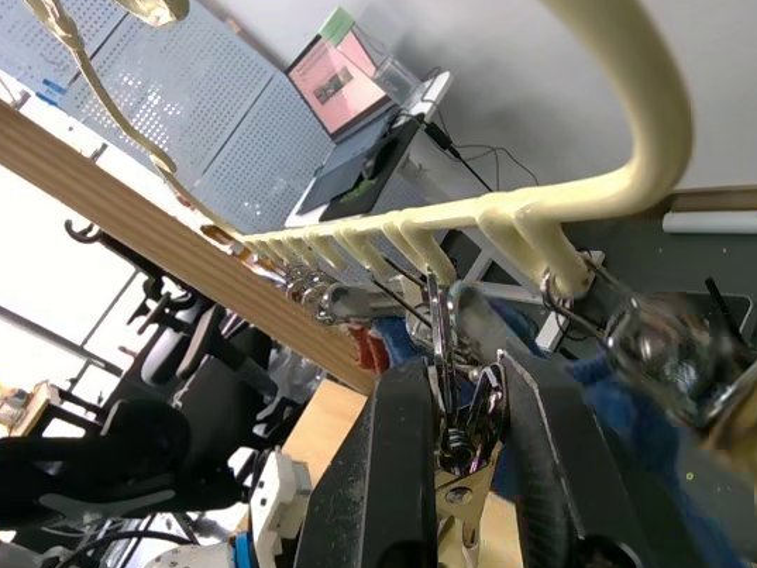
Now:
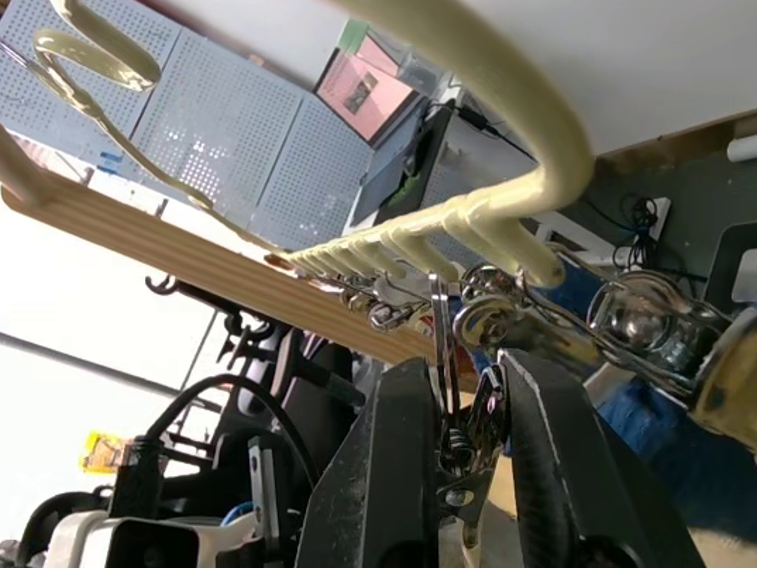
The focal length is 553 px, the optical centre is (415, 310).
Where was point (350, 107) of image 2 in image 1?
[319, 96]
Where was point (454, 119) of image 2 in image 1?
[420, 133]
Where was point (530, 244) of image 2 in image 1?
moved
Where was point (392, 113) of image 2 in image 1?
[361, 112]
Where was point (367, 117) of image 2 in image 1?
[334, 110]
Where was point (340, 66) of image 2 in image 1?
[318, 54]
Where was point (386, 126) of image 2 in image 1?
[352, 123]
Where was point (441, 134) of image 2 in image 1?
[405, 145]
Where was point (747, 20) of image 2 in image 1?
[702, 107]
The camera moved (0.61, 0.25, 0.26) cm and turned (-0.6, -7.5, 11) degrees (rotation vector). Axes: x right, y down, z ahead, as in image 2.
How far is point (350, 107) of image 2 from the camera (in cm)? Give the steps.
Match in image 1: (319, 96)
Lens distortion: small
Corrected for the turn = (319, 96) rotated by (0.6, 7.5, -11) degrees = (353, 108)
Disparity in x = 353 − 350 = 3 px, too small to triangulate
Estimated depth ≈ 139.2 cm
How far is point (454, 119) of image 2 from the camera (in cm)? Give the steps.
Match in image 1: (420, 133)
Lens distortion: small
Corrected for the turn = (420, 133) rotated by (0.6, 7.5, -11) degrees = (458, 121)
Disparity in x = 458 − 454 = 4 px, too small to triangulate
Estimated depth ≈ 107.0 cm
